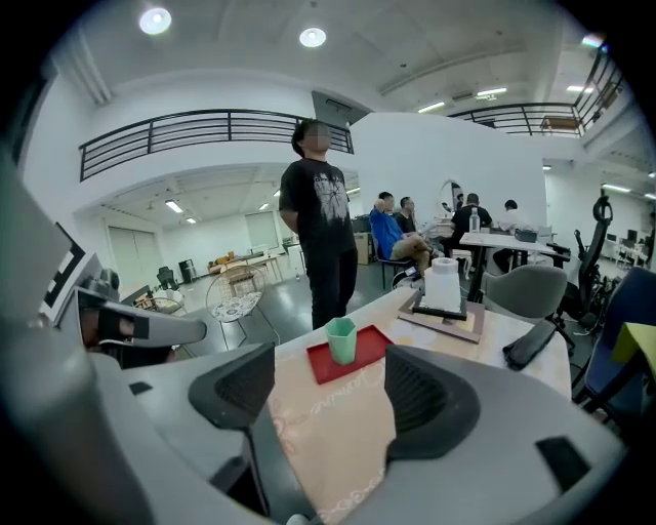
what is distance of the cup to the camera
About 11.2 inches.
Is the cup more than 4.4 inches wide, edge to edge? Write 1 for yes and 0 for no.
0
